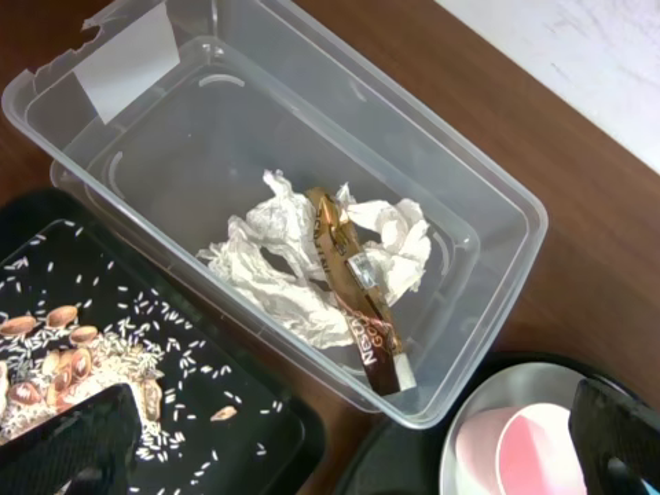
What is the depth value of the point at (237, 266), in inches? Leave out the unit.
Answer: 13.4
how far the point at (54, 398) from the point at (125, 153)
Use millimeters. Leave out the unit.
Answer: 189
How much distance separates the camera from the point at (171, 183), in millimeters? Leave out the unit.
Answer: 371
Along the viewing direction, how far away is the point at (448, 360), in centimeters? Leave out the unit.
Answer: 29.0
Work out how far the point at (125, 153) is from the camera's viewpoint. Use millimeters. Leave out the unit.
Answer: 371
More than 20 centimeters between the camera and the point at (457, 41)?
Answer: yes
